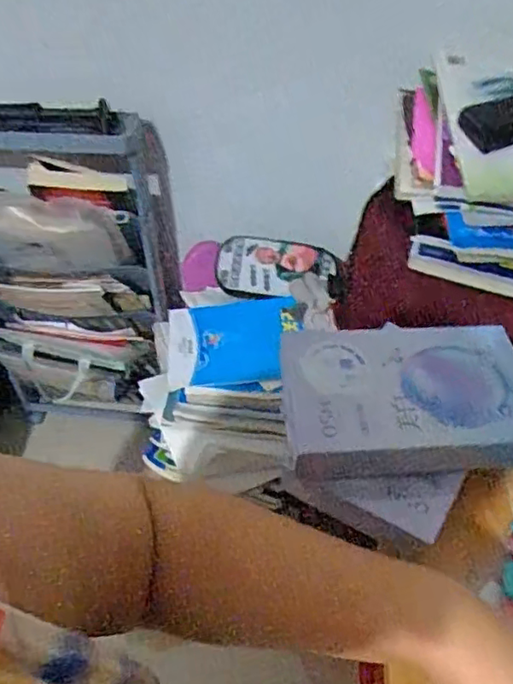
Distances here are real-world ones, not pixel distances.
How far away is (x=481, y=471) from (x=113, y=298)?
31.09 inches

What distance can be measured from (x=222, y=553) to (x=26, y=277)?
2.813ft

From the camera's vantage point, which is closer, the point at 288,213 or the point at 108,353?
the point at 108,353

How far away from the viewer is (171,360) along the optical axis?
1.057 metres

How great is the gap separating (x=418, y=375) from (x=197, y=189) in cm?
101.9

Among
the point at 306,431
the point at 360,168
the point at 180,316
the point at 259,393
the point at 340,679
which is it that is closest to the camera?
the point at 306,431

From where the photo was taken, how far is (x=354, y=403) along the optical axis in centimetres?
46.7

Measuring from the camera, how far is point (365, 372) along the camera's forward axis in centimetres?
49.6

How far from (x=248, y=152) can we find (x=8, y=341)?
0.602 metres

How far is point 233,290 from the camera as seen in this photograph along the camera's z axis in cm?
110.7

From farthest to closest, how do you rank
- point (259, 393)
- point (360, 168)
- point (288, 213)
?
1. point (288, 213)
2. point (360, 168)
3. point (259, 393)

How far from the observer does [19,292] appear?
109.5cm

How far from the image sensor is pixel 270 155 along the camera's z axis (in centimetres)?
133.8

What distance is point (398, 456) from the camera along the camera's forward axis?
450mm

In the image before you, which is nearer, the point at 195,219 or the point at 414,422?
the point at 414,422

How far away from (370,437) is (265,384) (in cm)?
48.9

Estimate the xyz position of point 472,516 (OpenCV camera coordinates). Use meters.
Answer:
(0.188, 0.152, 0.499)

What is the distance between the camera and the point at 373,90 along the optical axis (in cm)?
110.6

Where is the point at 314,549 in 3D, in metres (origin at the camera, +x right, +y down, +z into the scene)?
(0.036, 0.127, 0.358)

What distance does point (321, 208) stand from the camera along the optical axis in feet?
4.762

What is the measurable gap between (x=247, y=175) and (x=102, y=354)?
52.4cm

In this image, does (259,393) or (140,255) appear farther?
(140,255)

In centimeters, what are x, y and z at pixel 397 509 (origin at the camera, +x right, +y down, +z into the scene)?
(11.0, 13.1, 45.3)
